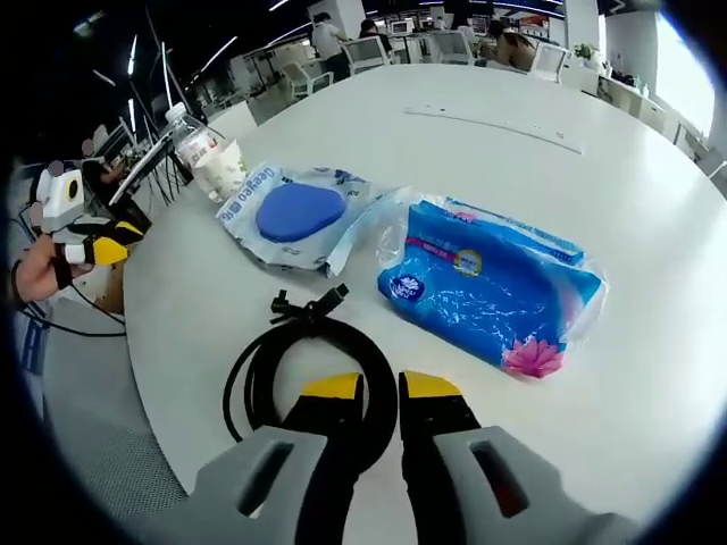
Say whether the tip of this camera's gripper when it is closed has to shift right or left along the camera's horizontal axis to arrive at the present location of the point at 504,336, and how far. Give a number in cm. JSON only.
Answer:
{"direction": "right", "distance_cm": 6.5}

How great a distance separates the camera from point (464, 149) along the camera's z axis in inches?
9.77

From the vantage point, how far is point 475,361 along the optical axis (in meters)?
0.124

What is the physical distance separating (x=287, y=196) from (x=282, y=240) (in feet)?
0.201

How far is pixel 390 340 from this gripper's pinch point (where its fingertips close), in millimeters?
19

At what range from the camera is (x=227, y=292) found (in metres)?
0.198

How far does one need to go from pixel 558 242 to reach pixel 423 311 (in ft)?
0.399

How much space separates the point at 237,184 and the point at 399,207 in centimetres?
21.5

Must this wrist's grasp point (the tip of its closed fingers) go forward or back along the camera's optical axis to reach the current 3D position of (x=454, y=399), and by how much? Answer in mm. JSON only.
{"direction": "back", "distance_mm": 55}

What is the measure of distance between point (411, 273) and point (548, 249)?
10.6 cm

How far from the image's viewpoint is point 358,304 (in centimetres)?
16.3

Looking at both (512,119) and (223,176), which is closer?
(223,176)

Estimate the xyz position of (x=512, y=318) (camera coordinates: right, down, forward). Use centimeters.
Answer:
(8.2, 3.1, 12.4)

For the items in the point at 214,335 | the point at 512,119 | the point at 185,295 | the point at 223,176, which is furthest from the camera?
the point at 512,119

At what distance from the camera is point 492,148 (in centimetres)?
24.1

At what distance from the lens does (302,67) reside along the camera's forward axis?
2278 mm

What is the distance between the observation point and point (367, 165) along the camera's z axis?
263 mm

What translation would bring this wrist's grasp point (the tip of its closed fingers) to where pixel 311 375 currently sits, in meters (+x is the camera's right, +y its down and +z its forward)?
(-0.052, 0.015, 0.013)

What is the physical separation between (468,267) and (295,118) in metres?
0.543

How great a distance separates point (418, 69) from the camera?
0.601 m

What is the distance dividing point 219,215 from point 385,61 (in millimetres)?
2828

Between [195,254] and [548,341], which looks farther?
[195,254]

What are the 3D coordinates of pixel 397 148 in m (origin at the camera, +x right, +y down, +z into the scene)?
(0.028, -0.147, 0.274)

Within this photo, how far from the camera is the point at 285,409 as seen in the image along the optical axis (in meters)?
0.129

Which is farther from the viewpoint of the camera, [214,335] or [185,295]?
[185,295]

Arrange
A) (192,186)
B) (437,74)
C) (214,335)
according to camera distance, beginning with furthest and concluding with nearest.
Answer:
1. (437,74)
2. (192,186)
3. (214,335)

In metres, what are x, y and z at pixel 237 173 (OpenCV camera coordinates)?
(-0.173, -0.118, 0.254)
